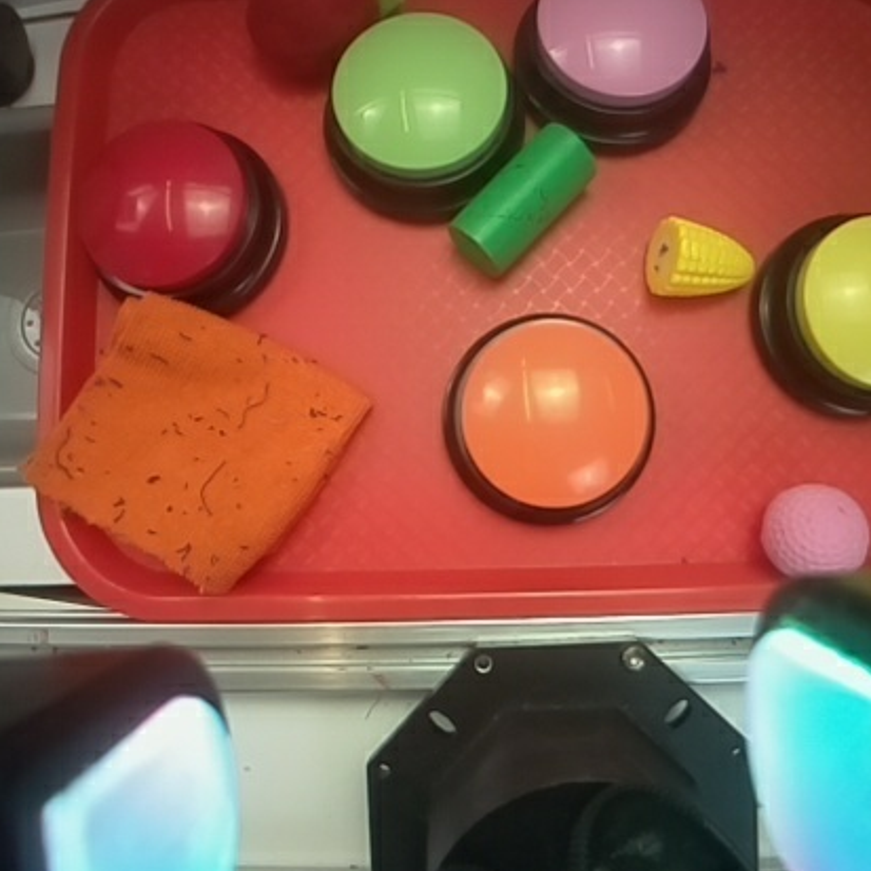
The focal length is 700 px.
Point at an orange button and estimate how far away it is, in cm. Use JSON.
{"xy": [551, 410], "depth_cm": 26.8}
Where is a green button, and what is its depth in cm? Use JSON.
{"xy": [422, 102], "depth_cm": 27.3}
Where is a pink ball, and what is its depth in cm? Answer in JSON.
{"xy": [817, 530], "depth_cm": 26.2}
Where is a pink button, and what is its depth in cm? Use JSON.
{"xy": [618, 28], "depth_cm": 27.7}
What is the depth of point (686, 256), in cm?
27.7
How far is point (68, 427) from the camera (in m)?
0.279
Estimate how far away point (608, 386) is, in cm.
26.9
